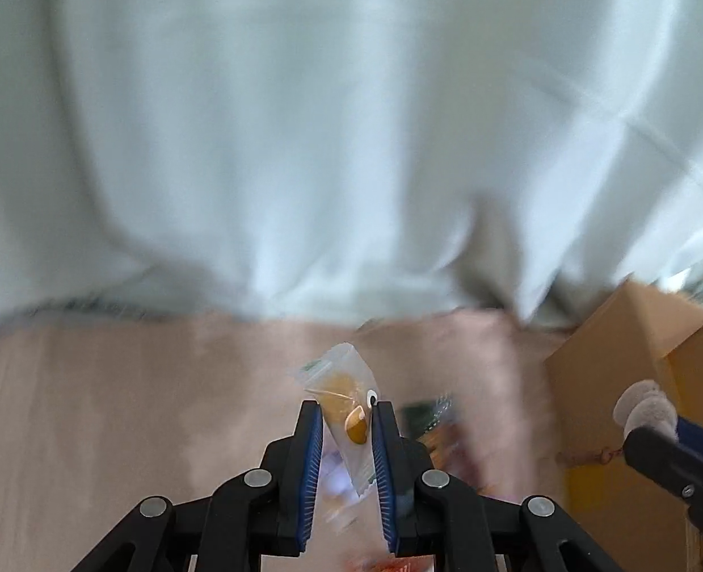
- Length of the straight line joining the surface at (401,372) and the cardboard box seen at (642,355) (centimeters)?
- 24.6 centimeters
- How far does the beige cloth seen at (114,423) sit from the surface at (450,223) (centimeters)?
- 38.9 centimeters
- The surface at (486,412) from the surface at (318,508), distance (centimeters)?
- 20.1 centimeters
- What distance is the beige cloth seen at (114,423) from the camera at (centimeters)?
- 27.4 centimeters
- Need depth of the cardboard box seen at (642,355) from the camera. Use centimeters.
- 22.0 centimeters
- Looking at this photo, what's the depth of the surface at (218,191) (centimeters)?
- 26.0 centimeters
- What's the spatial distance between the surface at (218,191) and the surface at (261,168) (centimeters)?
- 3.9 centimeters
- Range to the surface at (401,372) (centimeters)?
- 35.9 centimeters
